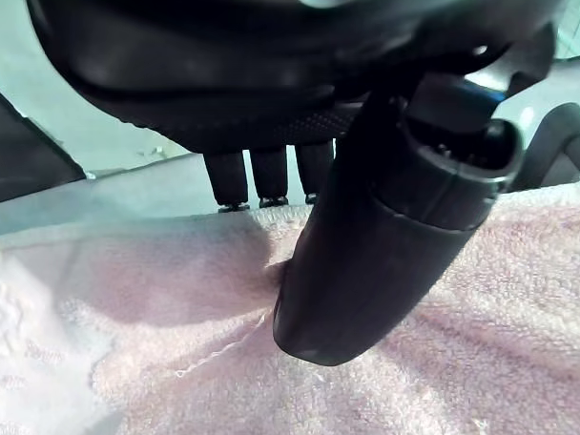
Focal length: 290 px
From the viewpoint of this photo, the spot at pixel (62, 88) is 23.0 cm away.
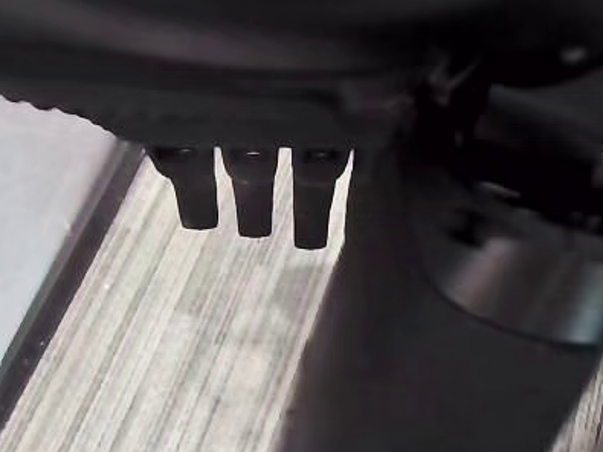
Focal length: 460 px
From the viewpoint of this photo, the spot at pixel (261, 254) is 63.6 cm away.
